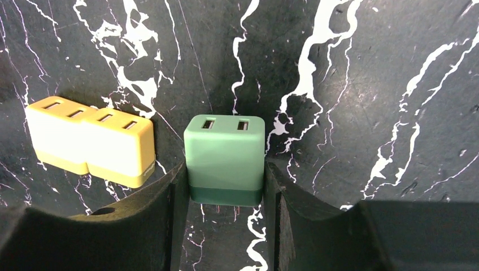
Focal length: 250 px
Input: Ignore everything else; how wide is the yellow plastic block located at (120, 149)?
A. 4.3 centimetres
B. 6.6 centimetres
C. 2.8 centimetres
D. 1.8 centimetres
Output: A
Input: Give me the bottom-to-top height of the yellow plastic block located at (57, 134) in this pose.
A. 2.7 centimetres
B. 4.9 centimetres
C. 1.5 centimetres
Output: A
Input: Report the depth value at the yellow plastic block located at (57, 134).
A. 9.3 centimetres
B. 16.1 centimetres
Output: B
